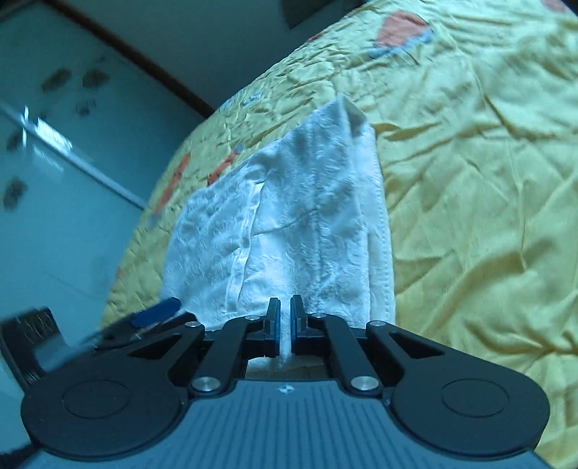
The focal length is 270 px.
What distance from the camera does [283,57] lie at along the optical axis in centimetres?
122.3

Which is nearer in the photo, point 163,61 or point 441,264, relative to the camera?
point 441,264

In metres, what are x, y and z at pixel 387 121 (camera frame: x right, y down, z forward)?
(0.084, -0.102, 0.200)

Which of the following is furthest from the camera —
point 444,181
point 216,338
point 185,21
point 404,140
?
point 185,21

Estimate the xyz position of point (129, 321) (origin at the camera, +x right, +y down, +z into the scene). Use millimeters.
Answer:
(-171, 84, 248)

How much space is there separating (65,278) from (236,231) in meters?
0.924

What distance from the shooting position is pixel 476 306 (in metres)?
0.103

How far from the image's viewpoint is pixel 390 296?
130mm

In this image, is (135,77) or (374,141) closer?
(374,141)

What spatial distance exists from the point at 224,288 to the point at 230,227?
0.205ft

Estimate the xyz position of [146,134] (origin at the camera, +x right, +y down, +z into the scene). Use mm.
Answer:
(-727, -563, 1176)

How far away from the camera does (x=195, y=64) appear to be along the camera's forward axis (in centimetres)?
129.4

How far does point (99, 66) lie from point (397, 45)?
1.585m

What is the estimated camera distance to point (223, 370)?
0.061 m

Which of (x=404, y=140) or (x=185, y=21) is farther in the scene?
(x=185, y=21)

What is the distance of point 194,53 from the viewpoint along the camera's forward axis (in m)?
1.225

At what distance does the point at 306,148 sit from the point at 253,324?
0.475ft

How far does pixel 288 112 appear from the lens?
1.173 ft

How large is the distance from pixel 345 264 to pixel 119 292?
593 mm

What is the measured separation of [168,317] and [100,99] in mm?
1366

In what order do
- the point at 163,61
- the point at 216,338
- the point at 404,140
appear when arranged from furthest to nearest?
1. the point at 163,61
2. the point at 404,140
3. the point at 216,338

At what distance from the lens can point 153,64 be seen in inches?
49.44

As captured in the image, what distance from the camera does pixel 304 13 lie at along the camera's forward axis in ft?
3.197
